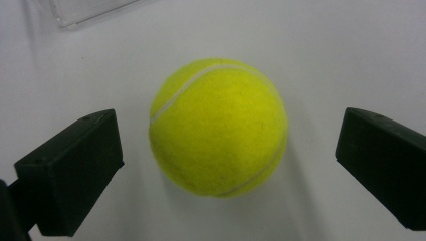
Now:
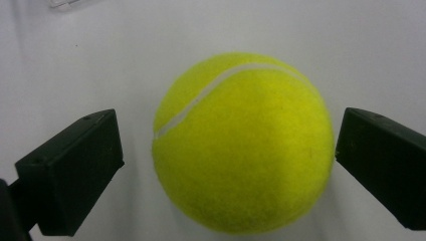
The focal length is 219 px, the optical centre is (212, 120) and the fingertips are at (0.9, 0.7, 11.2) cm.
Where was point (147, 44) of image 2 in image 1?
[143, 55]
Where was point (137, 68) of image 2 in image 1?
[134, 76]
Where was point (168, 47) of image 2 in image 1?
[161, 57]
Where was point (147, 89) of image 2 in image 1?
[143, 93]
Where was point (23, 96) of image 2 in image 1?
[35, 102]
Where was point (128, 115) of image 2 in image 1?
[127, 116]
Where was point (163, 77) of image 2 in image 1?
[157, 82]
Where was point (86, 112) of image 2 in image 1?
[87, 113]
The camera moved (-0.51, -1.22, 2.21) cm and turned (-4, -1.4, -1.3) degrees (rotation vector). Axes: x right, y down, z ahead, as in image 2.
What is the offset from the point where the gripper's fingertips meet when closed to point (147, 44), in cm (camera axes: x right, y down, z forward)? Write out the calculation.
Same point in image 1: (143, 55)
Lens distortion: small
With the camera's turn undone = (143, 55) rotated by (4, 1.4, 1.3) degrees = (149, 37)
Shift in y = 37 - 44 = -7 px, too small to triangulate
Depth by eye ≈ 13.5 cm
Right of the camera = (x - centre x) · depth / focal length = (147 - 212) · 13.5 / 219 = -4.0 cm
Down from the camera = (y - centre y) · depth / focal length = (44 - 120) · 13.5 / 219 = -4.7 cm
From the fingertips = (right, down, depth) - fingertips = (-4.0, -4.7, 13.5) - (0.9, 0.7, 11.2) = (-4.9, -5.4, 2.3) cm
Between the fingers? no
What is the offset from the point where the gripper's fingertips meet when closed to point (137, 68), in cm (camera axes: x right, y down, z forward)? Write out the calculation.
Same point in image 1: (134, 76)
Lens distortion: small
With the camera's turn undone = (134, 76) rotated by (4, 1.4, 1.3) degrees = (140, 59)
Shift in y = 59 - 68 = -9 px, too small to triangulate
Depth by eye ≈ 13.3 cm
Right of the camera = (x - centre x) · depth / focal length = (137 - 212) · 13.3 / 219 = -4.6 cm
Down from the camera = (y - centre y) · depth / focal length = (68 - 120) · 13.3 / 219 = -3.2 cm
From the fingertips = (right, down, depth) - fingertips = (-4.6, -3.2, 13.3) - (0.9, 0.7, 11.2) = (-5.5, -3.9, 2.1) cm
Between the fingers? no
